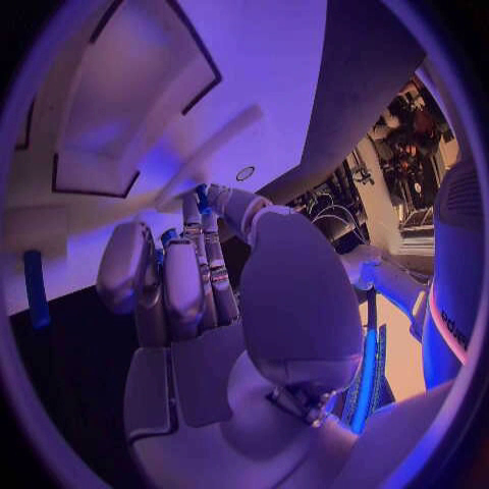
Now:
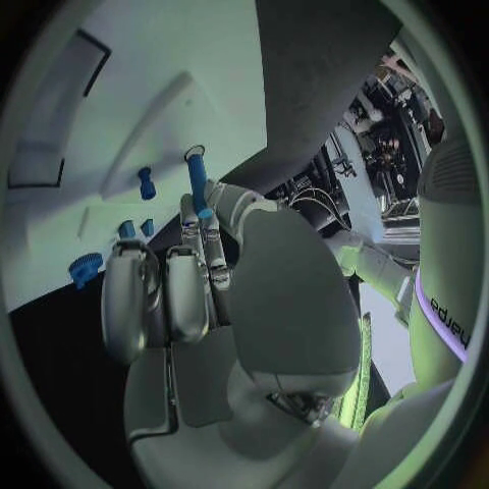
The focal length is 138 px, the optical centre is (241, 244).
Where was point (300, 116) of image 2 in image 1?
[330, 138]
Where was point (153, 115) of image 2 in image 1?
[220, 139]
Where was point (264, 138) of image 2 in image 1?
[298, 157]
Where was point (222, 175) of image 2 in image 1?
[257, 189]
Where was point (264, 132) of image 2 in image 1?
[300, 153]
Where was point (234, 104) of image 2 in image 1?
[284, 132]
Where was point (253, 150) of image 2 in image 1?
[286, 168]
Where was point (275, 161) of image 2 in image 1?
[302, 175]
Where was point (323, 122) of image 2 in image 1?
[348, 141]
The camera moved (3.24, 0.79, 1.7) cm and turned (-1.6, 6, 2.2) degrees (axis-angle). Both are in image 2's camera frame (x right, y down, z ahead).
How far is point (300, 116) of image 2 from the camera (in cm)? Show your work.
Same point in image 1: (330, 138)
Lens distortion: too large to triangulate
Depth by eye ≈ 16.5 cm
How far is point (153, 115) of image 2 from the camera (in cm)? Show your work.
Same point in image 1: (220, 139)
Lens distortion: too large to triangulate
Depth by eye ≈ 6.4 cm
